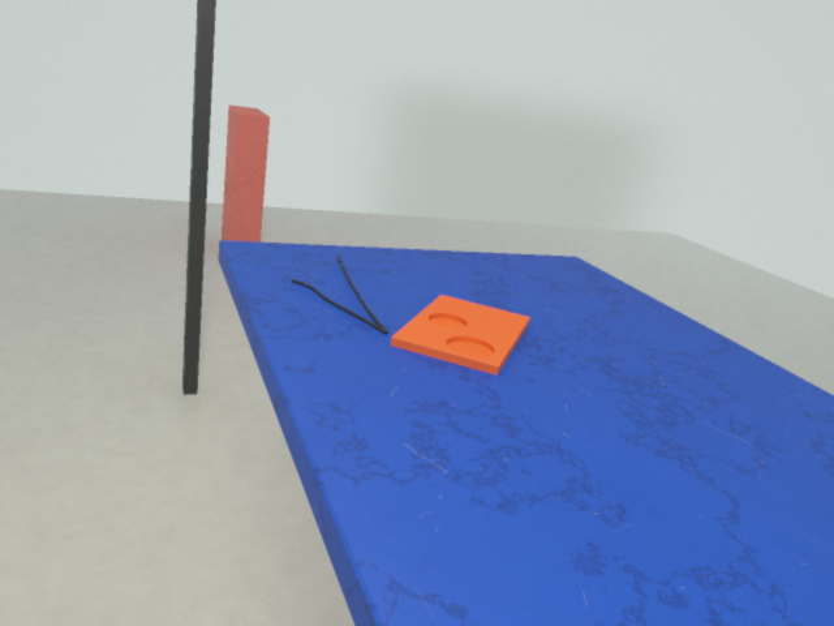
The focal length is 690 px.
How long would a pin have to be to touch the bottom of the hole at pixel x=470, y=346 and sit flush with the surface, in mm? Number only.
5
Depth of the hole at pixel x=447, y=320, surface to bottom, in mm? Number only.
5
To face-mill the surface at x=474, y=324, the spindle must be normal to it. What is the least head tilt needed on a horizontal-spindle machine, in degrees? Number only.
90
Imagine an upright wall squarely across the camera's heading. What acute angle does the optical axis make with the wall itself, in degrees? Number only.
70
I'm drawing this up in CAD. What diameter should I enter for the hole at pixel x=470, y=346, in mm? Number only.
46
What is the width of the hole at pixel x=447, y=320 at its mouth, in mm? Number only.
41
